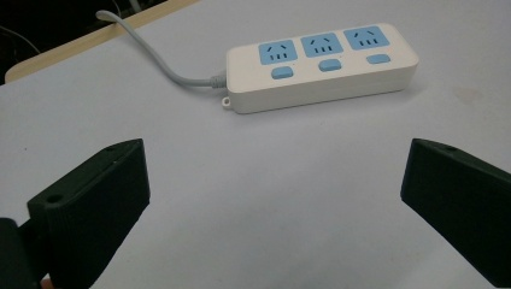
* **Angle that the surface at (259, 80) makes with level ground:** 1°
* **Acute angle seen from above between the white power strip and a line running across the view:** 4°
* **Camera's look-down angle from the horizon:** 53°
